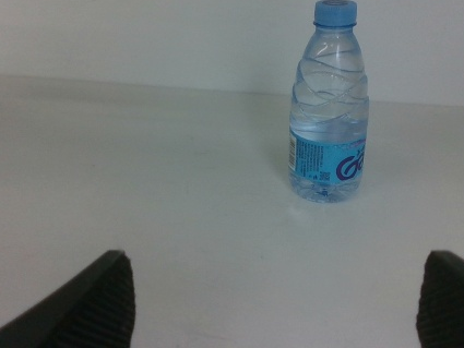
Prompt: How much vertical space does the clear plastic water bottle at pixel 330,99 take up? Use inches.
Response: Around 7 inches.

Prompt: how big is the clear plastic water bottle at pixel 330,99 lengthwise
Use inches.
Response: Around 7 inches.

